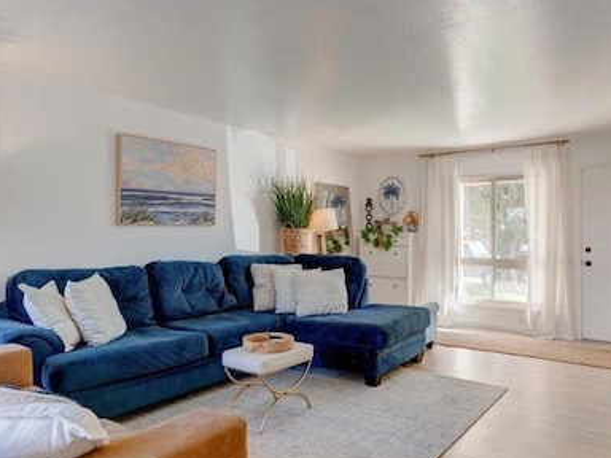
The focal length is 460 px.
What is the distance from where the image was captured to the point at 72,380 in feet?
8.89

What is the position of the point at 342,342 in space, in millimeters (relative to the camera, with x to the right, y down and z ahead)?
(311, 898, 3655)

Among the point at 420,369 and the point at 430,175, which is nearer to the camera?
the point at 420,369

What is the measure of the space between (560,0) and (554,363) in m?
3.26

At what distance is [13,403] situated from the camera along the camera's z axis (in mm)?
1346

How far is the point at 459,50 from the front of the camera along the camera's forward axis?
8.47 ft

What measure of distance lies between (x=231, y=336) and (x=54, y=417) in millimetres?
2435

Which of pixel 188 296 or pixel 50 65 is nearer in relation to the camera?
pixel 50 65

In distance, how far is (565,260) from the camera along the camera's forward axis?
4879 millimetres

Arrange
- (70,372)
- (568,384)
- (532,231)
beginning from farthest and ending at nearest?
(532,231), (568,384), (70,372)

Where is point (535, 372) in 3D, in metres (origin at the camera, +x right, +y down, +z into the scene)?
(1.97, 1.23, 3.77)

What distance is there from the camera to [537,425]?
2.74 metres

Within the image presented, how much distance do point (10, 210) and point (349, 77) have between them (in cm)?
249

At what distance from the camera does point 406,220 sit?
615cm

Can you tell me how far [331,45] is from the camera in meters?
2.61

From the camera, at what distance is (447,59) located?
2735 millimetres

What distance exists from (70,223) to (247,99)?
1647mm

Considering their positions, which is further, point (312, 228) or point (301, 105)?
point (312, 228)

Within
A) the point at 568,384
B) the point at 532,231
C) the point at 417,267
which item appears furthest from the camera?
the point at 417,267

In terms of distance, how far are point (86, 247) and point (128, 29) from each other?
188cm

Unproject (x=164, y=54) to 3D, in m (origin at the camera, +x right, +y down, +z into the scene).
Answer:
(-0.84, -1.06, 2.89)

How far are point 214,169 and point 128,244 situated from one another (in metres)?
1.11

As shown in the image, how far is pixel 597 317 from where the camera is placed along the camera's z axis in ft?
15.7
